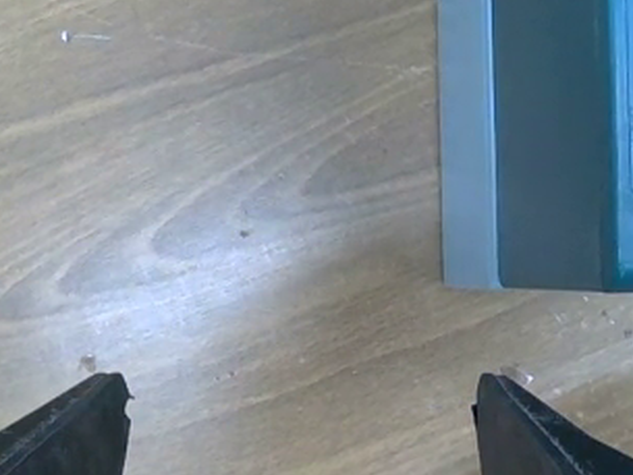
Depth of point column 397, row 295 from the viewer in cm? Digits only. 28.9
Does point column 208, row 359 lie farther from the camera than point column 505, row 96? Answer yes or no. yes
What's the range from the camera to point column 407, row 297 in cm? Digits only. 28.9
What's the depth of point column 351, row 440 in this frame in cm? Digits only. 28.6
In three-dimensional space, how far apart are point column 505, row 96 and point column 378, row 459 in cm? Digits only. 14.5
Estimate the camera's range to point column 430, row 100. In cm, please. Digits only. 29.3
